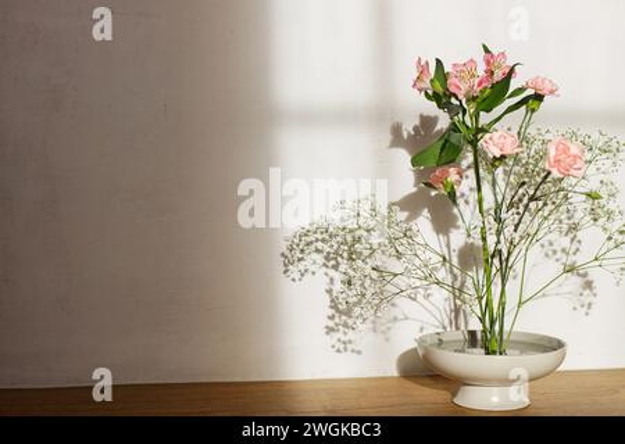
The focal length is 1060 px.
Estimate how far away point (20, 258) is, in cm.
155.3
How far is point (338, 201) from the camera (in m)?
1.605
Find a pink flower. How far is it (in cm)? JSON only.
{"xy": [465, 79], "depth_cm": 140.0}
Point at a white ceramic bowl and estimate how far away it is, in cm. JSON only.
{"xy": [490, 368], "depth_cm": 137.4}
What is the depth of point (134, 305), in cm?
157.4
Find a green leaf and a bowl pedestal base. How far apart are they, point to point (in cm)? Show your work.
Green leaf: at (440, 150), depth ≈ 148.6 cm
Bowl pedestal base: at (493, 397), depth ≈ 141.8 cm
Offset in the image plane ≈ 34.2 cm
Depth offset = 148.6 − 141.8 = 6.8 cm
Total distance = √(offset in the image plane² + depth offset²) = √(34.2² + 6.8²) = 34.9 cm
